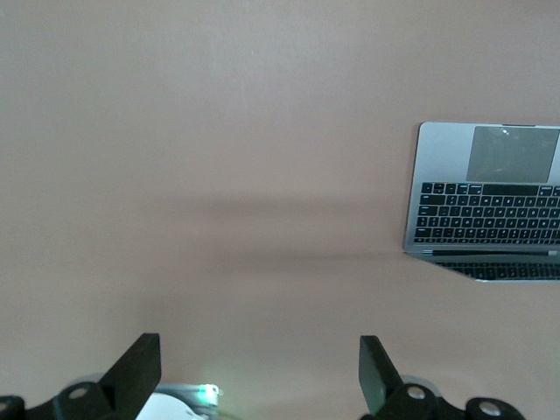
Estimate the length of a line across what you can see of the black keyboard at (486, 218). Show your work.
Actual size ~ 10.1 cm
Edges: (486, 243), (488, 183)
Size in pixels = sqrt((488 - 486)**2 + (243 - 183)**2) = 60 px
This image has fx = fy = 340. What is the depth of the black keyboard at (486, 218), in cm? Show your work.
Depth = focal length * actual size / size in pixels = 340 * 10.1 / 60 = 57.2 cm
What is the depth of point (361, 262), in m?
0.565
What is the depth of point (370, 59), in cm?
47.8
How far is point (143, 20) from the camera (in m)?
0.452
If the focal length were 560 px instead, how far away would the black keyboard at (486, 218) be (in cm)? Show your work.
Depth = focal length * actual size / size in pixels = 560 * 10.1 / 60 = 94.3 cm
